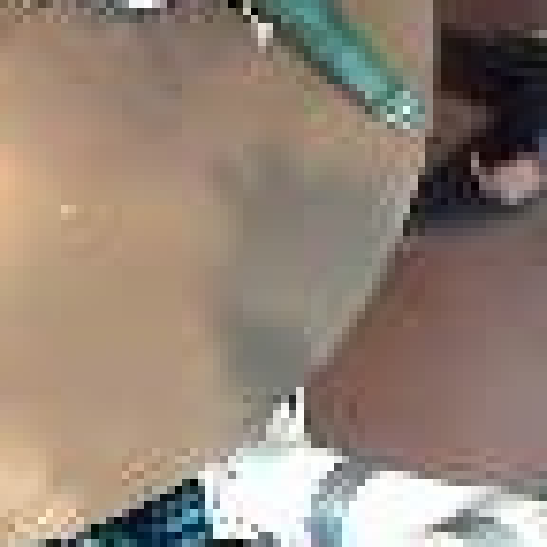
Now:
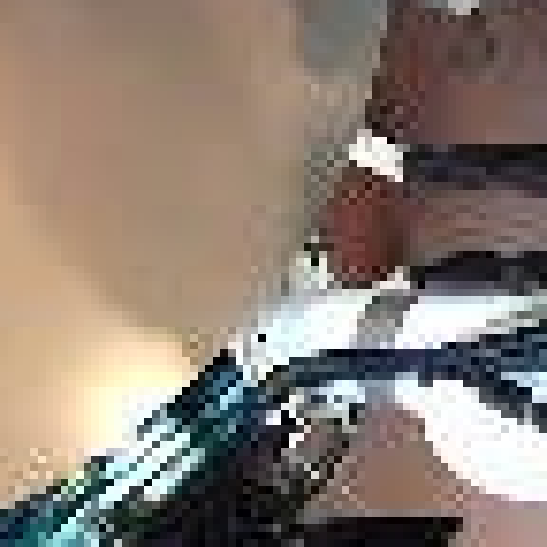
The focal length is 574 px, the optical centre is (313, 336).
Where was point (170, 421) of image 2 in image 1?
[124, 529]
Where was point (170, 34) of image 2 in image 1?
[224, 191]
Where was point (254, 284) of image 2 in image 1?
[237, 425]
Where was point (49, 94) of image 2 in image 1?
[112, 215]
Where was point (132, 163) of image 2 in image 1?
[163, 292]
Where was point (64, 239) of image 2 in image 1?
[89, 340]
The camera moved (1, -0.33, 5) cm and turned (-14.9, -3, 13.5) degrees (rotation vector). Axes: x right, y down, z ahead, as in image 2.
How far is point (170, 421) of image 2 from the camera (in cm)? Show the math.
Match in image 1: (124, 529)
Lens distortion: too large to triangulate
Depth ≈ 47.6 cm
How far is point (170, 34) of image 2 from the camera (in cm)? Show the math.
Match in image 1: (224, 191)
Lens distortion: too large to triangulate
Depth ≈ 35.2 cm
